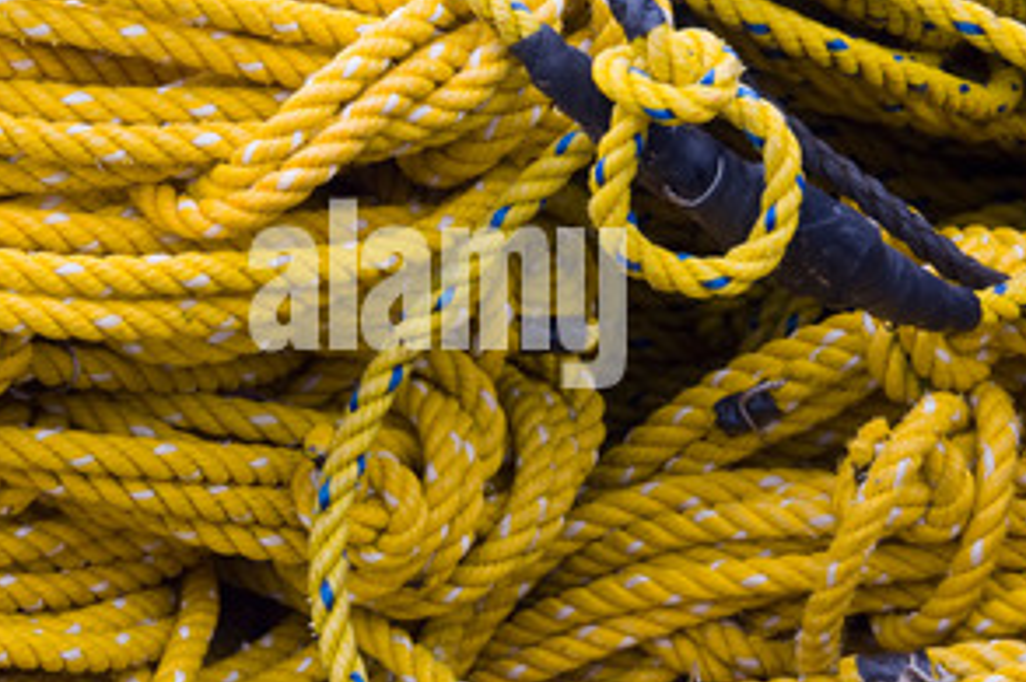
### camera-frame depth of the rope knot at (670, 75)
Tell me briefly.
About 109.2 centimetres.

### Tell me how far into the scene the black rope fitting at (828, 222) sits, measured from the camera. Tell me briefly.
Depth: 114.2 centimetres.

